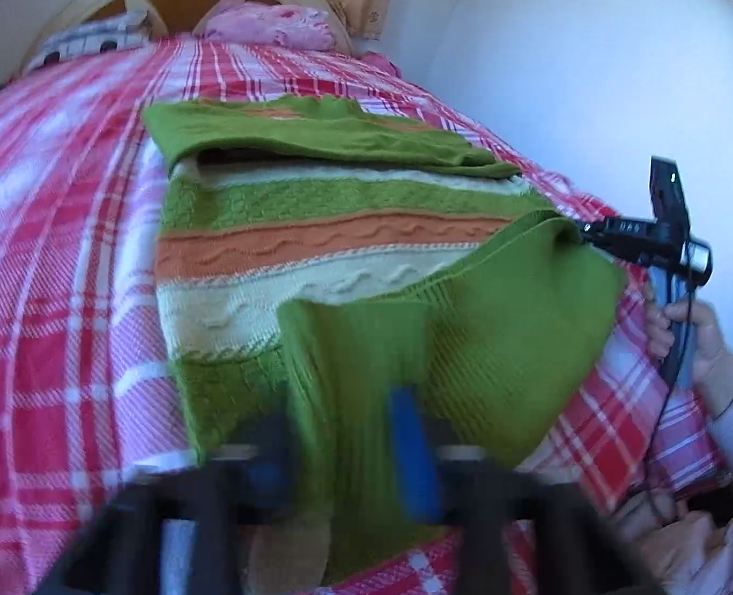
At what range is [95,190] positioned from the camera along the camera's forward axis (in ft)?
0.57

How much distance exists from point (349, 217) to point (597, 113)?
156.5 centimetres

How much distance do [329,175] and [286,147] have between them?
0.04 meters

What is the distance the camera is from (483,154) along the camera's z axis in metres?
0.38

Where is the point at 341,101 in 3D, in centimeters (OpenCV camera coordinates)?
(-3.1, -27.0, 39.3)

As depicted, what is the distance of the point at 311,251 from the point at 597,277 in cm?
26.4

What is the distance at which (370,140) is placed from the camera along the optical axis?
0.30 metres

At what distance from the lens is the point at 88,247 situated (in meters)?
0.14

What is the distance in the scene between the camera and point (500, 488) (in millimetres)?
64

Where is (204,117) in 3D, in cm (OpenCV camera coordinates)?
(-14.8, -17.1, 24.7)

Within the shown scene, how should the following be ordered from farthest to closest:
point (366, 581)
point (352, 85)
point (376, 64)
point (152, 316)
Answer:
point (376, 64) > point (352, 85) > point (152, 316) > point (366, 581)

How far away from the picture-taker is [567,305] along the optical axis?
218mm

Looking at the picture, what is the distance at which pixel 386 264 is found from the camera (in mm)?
192

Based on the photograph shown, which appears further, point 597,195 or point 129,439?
point 597,195

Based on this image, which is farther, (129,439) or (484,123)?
(484,123)

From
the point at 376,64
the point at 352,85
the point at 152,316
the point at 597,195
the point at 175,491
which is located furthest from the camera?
the point at 376,64

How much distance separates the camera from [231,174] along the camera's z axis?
21.2cm

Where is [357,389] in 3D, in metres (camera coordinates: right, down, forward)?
(-0.003, 0.035, 0.121)

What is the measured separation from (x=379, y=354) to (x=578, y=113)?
1665mm

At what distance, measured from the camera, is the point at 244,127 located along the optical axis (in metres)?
0.25

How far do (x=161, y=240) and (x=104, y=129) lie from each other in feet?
0.84

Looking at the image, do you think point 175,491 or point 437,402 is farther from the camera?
point 437,402

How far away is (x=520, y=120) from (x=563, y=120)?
0.27 meters
